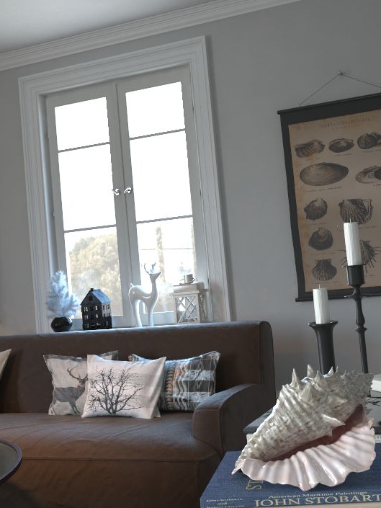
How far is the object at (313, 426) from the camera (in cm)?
85.1
